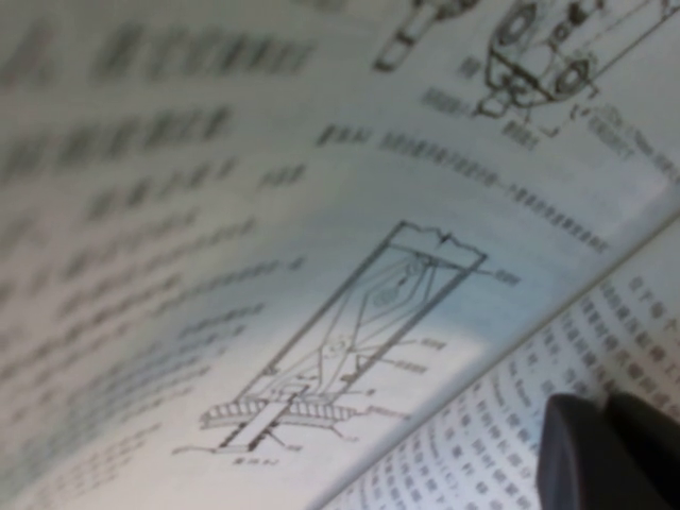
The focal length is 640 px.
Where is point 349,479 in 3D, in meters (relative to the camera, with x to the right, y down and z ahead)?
(0.003, 0.052, 0.161)

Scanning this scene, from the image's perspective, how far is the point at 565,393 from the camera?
12.4 cm

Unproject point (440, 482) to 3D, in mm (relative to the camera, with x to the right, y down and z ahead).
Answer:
(23, 47, 143)

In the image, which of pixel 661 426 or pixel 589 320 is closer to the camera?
pixel 661 426

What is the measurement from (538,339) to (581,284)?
0.014 metres

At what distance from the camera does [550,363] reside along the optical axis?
12.9cm

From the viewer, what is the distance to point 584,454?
94 mm

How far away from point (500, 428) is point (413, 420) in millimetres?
24

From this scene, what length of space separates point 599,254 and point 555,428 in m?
0.037

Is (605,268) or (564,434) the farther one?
(605,268)

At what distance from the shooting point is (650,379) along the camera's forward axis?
4.56 inches

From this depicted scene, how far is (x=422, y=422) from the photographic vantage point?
0.152 metres

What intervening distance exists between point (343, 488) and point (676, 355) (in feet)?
0.278

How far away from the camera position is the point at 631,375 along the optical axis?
0.118m

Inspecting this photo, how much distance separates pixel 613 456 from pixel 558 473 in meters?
0.014

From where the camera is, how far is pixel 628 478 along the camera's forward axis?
0.088 metres

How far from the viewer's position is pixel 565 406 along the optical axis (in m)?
0.108

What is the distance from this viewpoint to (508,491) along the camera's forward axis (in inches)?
5.20

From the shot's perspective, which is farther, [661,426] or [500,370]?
[500,370]

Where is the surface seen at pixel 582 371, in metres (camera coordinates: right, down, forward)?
(0.047, 0.020, 0.124)
